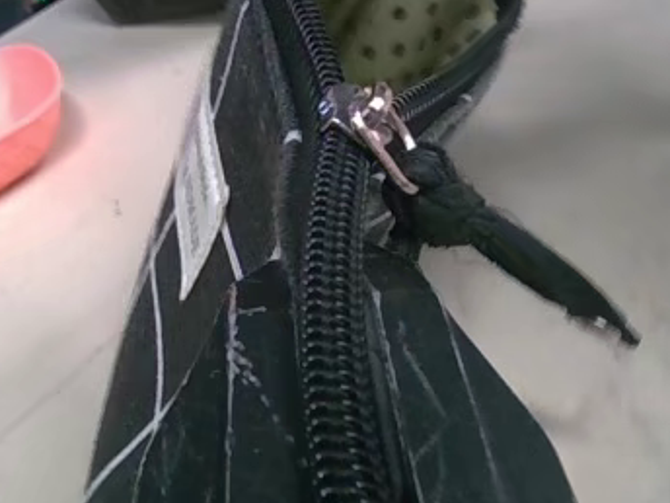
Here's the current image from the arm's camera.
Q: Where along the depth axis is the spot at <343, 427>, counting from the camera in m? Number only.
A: 0.064
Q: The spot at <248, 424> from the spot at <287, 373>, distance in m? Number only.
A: 0.006
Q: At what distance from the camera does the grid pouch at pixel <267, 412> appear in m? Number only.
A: 0.065
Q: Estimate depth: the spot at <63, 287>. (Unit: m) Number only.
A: 0.263
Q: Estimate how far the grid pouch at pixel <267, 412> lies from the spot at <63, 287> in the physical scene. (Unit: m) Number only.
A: 0.218
